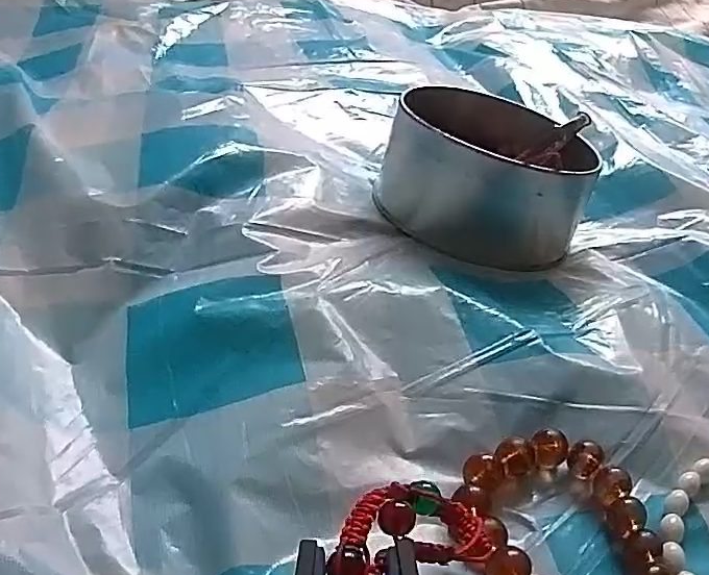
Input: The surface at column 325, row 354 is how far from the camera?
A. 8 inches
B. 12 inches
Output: A
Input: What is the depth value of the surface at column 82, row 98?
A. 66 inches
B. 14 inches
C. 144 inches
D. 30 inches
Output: B
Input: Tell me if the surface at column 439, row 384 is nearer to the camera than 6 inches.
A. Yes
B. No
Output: B
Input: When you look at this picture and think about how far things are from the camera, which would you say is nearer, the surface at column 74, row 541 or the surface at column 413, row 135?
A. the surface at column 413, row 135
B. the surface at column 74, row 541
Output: B
